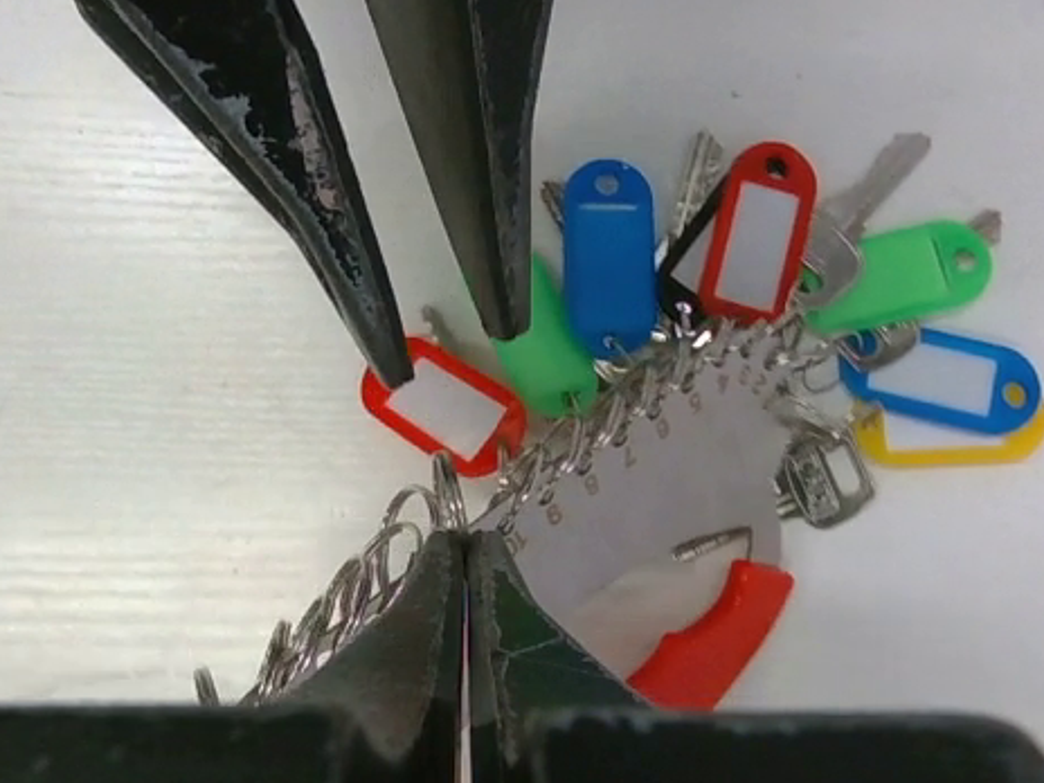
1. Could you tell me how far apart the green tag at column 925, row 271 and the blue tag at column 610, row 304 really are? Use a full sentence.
The distance from the green tag at column 925, row 271 to the blue tag at column 610, row 304 is 3.1 inches.
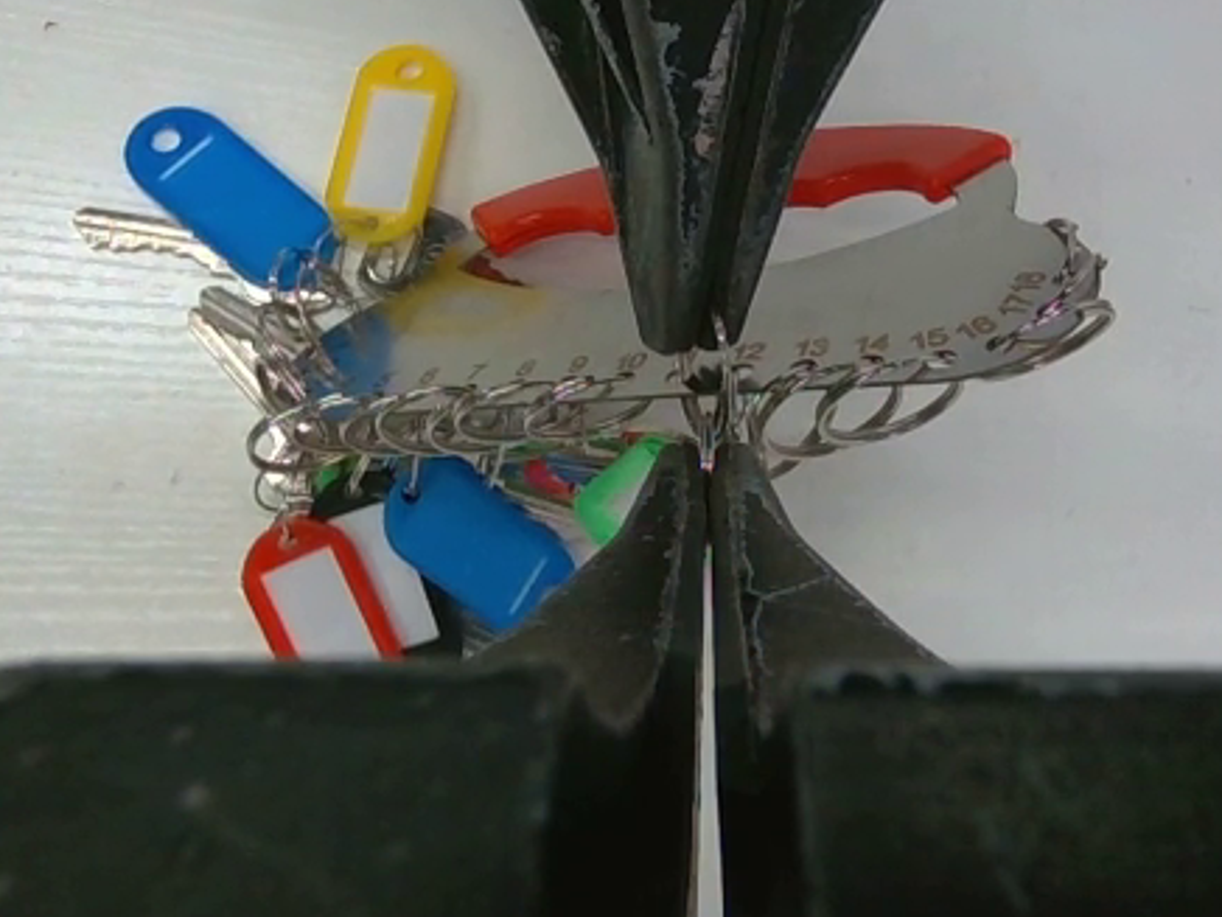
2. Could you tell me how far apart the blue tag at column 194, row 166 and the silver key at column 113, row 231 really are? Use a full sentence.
The distance from the blue tag at column 194, row 166 to the silver key at column 113, row 231 is 0.8 inches.
